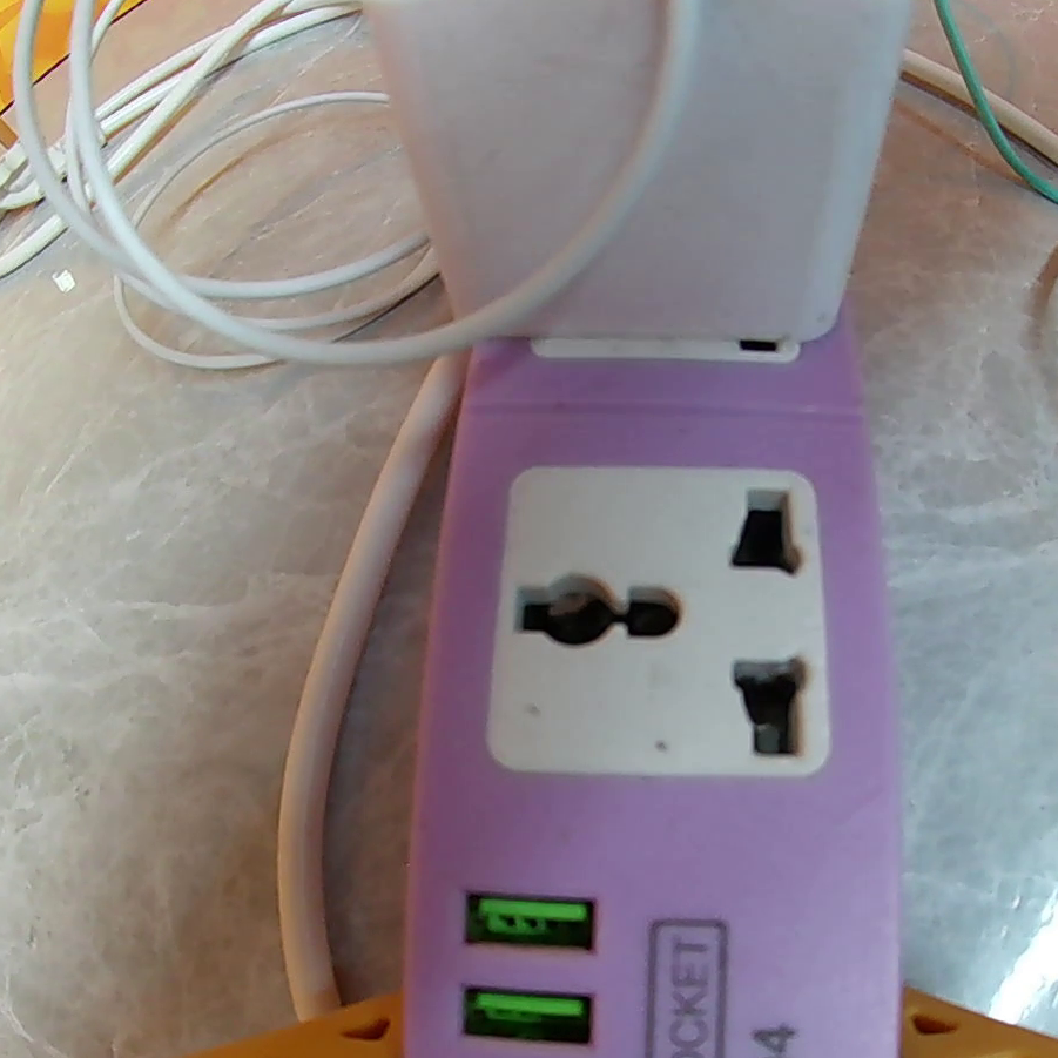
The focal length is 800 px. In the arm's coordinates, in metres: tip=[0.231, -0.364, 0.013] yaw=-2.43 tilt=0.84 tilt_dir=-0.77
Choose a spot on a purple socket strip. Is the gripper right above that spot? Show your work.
Purple socket strip: pixel (649, 820)
Where the gripper would land: (585, 988)
Error right in the picture ≈ 0.009 m
Error up in the picture ≈ 0.019 m
Picture right, in the arm's axes = (cos(yaw), sin(yaw)) = (cos(-2.43), sin(-2.43)) = (-0.757, -0.653)
Picture up, in the arm's axes = (-sin(yaw), cos(yaw)) = (0.653, -0.757)
Move = error right · picture right + error up · picture up = 0.009 · (-0.757, -0.653) + 0.019 · (0.653, -0.757) = (0.006, -0.020) m
Target = tip + move = (0.231, -0.364) + (0.006, -0.020) = (0.237, -0.384) m
Distance to move = √(0.006² + (-0.020)²) = 0.021 m
Lined up (within 0.02 m)? 0.021 ≥ 0.02, so no
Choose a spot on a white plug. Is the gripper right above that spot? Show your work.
White plug: pixel (733, 184)
Where the gripper would land: (585, 988)
Error right in the picture ≈ 0.019 m
Error up in the picture ≈ 0.074 m
Picture right, in the arm's axes = (cos(yaw), sin(yaw)) = (cos(-2.43), sin(-2.43)) = (-0.757, -0.653)
Picture up, in the arm's axes = (-sin(yaw), cos(yaw)) = (0.653, -0.757)
Move = error right · picture right + error up · picture up = 0.019 · (-0.757, -0.653) + 0.074 · (0.653, -0.757) = (0.034, -0.068) m
Target = tip + move = (0.231, -0.364) + (0.034, -0.068) = (0.265, -0.432) m
Distance to move = √(0.034² + (-0.068)²) = 0.076 m
Lined up (within 0.02 m)? 0.076 ≥ 0.02, so no
